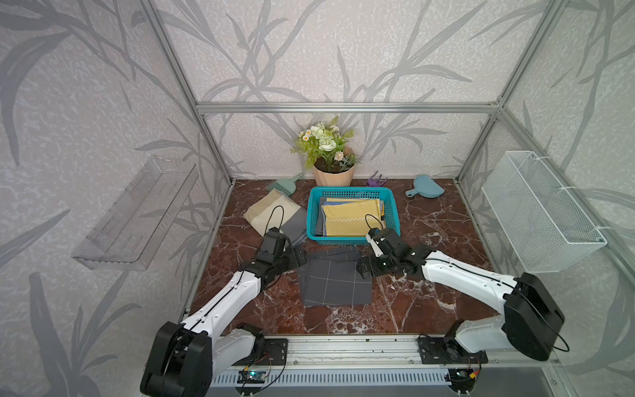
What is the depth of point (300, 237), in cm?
100.0
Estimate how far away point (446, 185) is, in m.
1.22
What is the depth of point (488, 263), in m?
0.94
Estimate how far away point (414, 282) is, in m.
0.90
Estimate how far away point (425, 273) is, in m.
0.58
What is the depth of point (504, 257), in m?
0.97
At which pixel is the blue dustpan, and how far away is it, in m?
(424, 185), 1.202 m
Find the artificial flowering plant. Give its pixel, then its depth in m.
(322, 145), 0.913 m
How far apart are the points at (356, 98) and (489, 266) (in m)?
0.83
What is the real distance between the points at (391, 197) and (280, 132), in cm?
56.0
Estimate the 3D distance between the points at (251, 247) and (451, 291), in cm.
77.9
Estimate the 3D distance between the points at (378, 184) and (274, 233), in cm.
67.2
